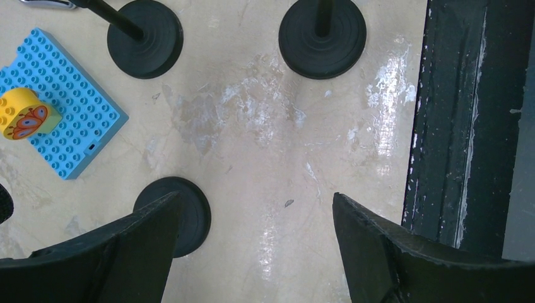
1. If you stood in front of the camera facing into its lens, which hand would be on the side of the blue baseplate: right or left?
right
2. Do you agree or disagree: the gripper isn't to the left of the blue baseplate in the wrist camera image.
agree
